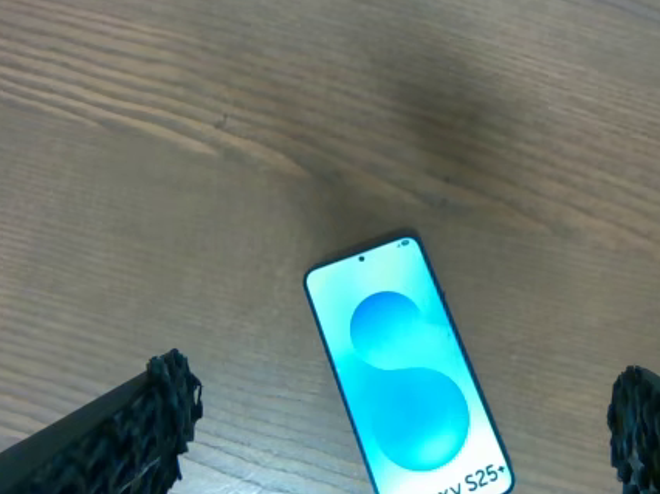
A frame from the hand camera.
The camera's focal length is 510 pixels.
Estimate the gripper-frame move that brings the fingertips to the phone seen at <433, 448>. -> right 1.7 cm, down 16.4 cm, forward 12.3 cm
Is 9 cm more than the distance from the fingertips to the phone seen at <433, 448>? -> nope
